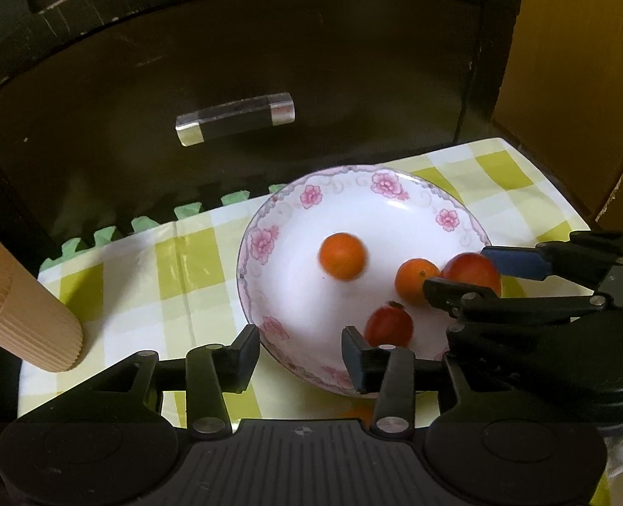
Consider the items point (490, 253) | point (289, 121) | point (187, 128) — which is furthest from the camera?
point (289, 121)

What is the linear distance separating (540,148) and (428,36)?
648 mm

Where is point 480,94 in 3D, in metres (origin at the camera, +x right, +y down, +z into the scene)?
(0.174, -0.163, 0.255)

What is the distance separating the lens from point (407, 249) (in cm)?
23.3

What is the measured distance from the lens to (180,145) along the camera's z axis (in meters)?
0.226

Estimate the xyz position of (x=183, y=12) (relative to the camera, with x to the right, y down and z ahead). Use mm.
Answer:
(-82, -159, 146)

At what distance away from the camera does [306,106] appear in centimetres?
23.4

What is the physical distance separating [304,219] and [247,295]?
8.3 cm

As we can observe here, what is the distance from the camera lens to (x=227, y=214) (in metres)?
0.263

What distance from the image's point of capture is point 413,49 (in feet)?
0.685

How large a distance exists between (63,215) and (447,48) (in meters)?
0.384

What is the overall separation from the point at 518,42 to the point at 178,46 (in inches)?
33.06

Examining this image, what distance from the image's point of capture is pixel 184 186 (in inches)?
10.11

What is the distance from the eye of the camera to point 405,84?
0.775 feet

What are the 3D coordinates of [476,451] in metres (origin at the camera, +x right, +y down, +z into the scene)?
(0.033, 0.039, 0.046)

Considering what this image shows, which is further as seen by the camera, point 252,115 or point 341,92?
point 341,92

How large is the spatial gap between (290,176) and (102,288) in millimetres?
198

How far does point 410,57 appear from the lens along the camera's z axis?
21.5cm

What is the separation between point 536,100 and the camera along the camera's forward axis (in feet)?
1.861

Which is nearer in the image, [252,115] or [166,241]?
[252,115]

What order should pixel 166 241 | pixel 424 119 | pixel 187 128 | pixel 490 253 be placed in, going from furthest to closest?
1. pixel 424 119
2. pixel 166 241
3. pixel 187 128
4. pixel 490 253

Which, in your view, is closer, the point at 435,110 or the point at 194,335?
the point at 194,335

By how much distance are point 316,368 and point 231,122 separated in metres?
0.177
